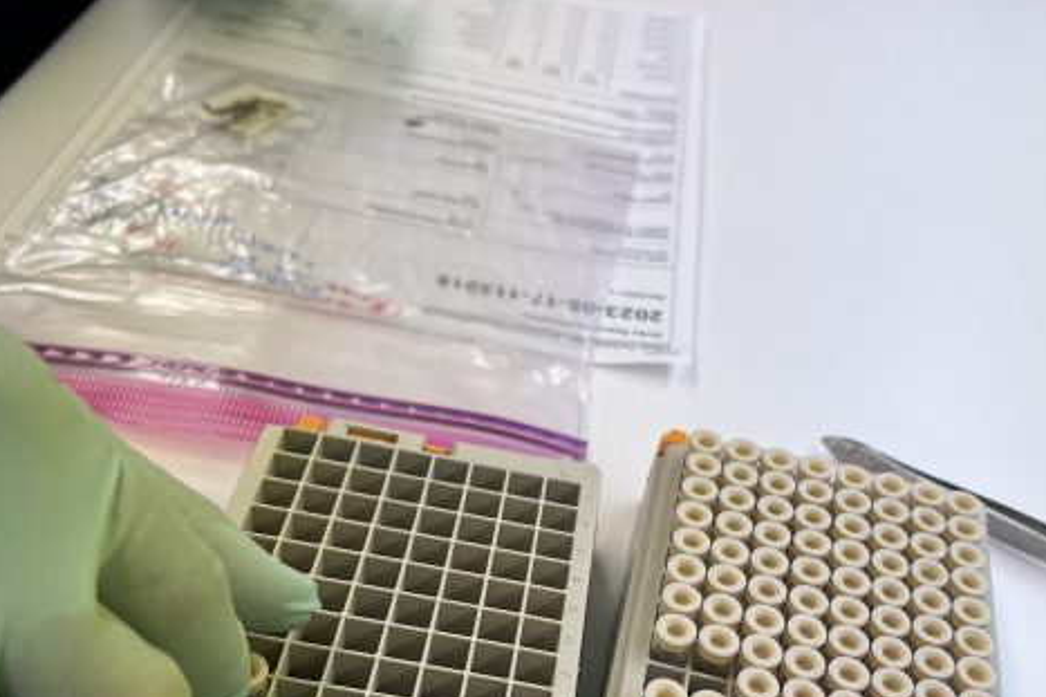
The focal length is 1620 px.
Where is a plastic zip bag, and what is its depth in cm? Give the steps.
Pixel: (323, 263)
Edge pixels: (14, 249), (610, 276)
Size in pixels = sqrt((610 - 14)^2 + (276 - 249)^2) = 597 px
True size ≈ 20.9 cm
Depth = focal length * true size / size in pixels = 1620 * 20.9 / 597 = 56.7 cm
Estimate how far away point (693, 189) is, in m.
0.628
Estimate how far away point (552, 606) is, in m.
0.433
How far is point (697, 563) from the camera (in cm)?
44.7
